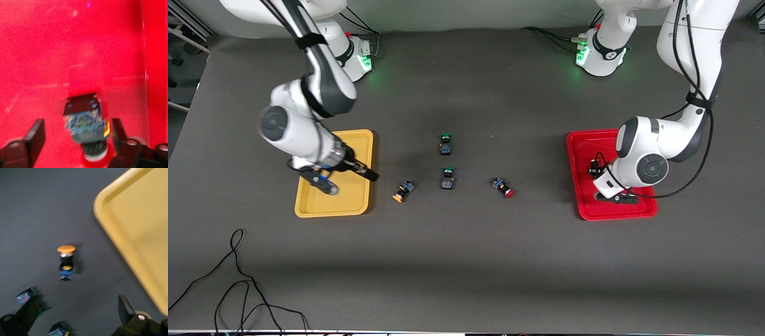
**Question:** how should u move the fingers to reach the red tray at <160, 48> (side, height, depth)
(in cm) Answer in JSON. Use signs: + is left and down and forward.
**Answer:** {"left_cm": -7, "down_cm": -8, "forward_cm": -2}

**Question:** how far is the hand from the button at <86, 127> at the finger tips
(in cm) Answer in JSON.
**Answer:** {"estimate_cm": 1}

